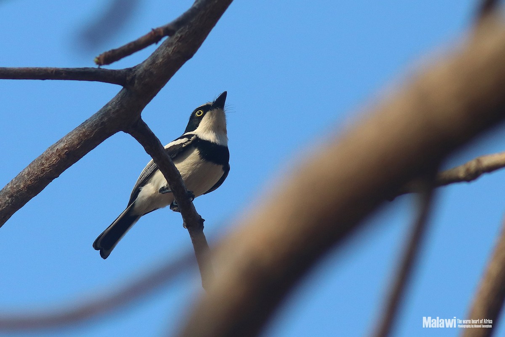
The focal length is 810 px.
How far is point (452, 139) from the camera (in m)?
0.212
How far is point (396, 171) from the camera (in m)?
0.214
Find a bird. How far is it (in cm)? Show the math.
Position in the image: (191, 167)
Edges: (100, 255), (226, 93)
Span in the image = sqrt((226 - 100)**2 + (255 - 93)**2) = 205 px
True span ~ 12.9 cm
Depth = focal length * true span / span in the image = 810 * 12.9 / 205 = 51.0 cm
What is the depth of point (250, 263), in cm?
21.7
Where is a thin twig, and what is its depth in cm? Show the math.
Position in the image: (179, 195)
Edges: (141, 119), (209, 283)
Span in the image = sqrt((209 - 141)**2 + (283 - 119)**2) = 178 px
True span ~ 8.8 cm
Depth = focal length * true span / span in the image = 810 * 8.8 / 178 = 40.0 cm
